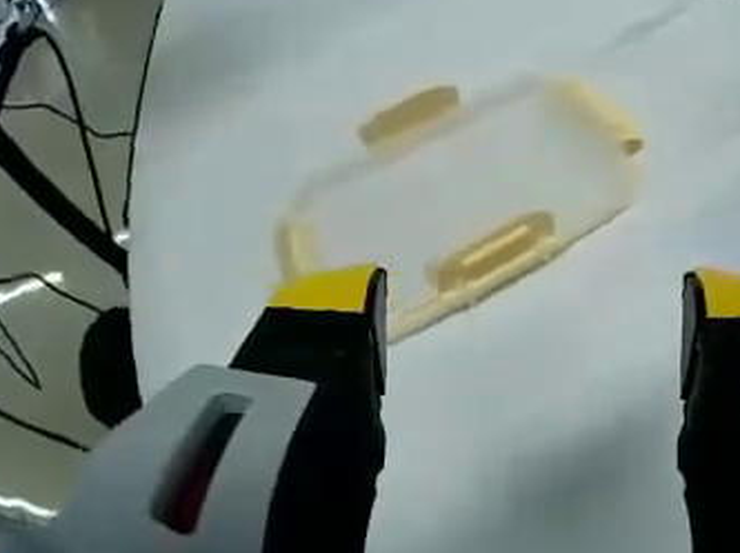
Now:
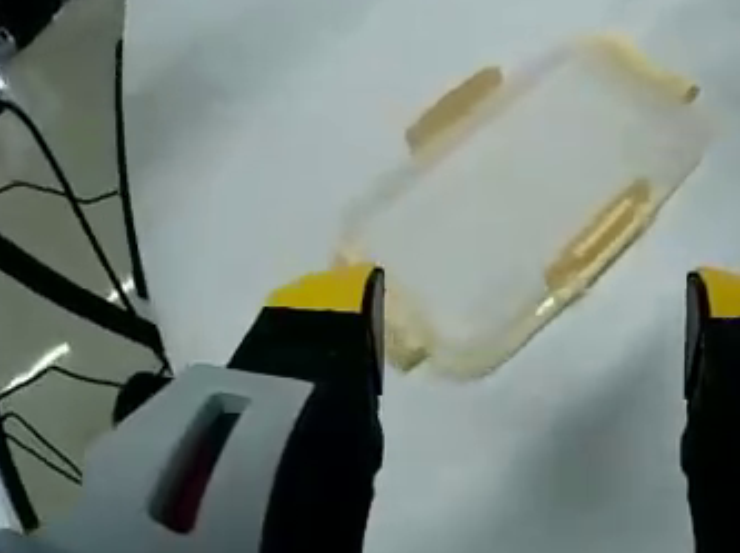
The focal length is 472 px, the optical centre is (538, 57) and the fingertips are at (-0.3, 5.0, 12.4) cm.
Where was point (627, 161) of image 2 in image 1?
[553, 195]
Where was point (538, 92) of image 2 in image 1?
[495, 118]
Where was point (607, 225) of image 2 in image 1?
[500, 244]
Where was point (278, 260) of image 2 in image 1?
[240, 218]
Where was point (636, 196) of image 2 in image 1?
[536, 226]
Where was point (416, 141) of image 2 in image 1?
[371, 137]
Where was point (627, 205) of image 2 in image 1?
[525, 231]
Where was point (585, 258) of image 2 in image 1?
[474, 270]
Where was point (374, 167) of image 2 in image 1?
[337, 154]
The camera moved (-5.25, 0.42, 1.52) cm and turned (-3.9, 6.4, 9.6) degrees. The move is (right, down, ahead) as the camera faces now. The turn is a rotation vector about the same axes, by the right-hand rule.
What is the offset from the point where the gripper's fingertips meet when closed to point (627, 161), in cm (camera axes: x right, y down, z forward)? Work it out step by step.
Match in image 1: (553, 195)
Lens distortion: small
Without the rotation = (553, 195) rotated by (3.9, -6.4, -9.6) degrees = (520, 161)
Parallax in x = 520 − 627 = -107 px
Pixels from centre = 520 − 538 = -18 px
Depth = (focal length × move right − pixels from centre × move ahead) ÷ parallax = (472 × (-5.25) − (-18) × 1.52) ÷ (-107) = (-2478 − (-27.36)) ÷ (-107) = -2450.64 ÷ (-107) = 22.9 cm
Right of the camera ≈ 4.5 cm
Down from the camera ≈ 5.2 cm
From the fingertips = (right, down, depth) − fingertips = (4.5, 5.2, 22.9) − (-0.3, 5.0, 12.4) = (4.8, 0.2, 10.5) cm
Would the fingertips close on that exact spot? no
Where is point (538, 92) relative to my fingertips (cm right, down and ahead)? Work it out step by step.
Match in image 1: (495, 118)
Lens distortion: small
Without the rotation = (495, 118) rotated by (3.9, -6.4, -9.6) degrees = (450, 97)
Parallax in x = 450 − 538 = -88 px
Pixels from centre = 450 − 538 = -88 px
Depth = (focal length × move right − pixels from centre × move ahead) ÷ parallax = (472 × (-5.25) − (-88) × 1.52) ÷ (-88) = (-2478 − (-133.76)) ÷ (-88) = -2344.24 ÷ (-88) = 26.6 cm
Right of the camera = (x − centre x) × depth ÷ focal length = (538 − 538) × 26.6 ÷ 472 = 0.0 cm
Down from the camera = (y − centre y) × depth ÷ focal length = (92 − 57) × 26.6 ÷ 472 = 2.0 cm
From the fingertips = (right, down, depth) − fingertips = (0.0, 2.0, 26.6) − (-0.3, 5.0, 12.4) = (0.3, -3.0, 14.2) cm
Would the fingertips close on that exact spot? no
